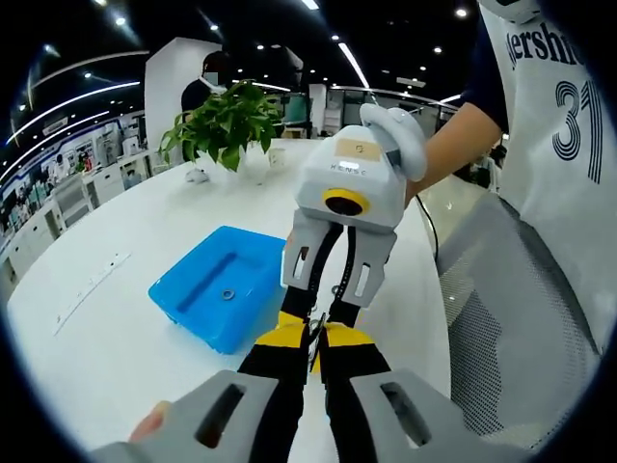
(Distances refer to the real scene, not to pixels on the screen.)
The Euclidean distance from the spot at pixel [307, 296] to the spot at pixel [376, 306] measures 139 mm.
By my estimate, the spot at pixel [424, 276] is 293 mm from the camera.
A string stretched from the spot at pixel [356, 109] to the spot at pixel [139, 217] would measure 6564 mm.
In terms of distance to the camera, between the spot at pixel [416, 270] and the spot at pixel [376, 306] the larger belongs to the spot at pixel [416, 270].
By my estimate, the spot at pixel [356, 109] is 5443 mm from the camera.
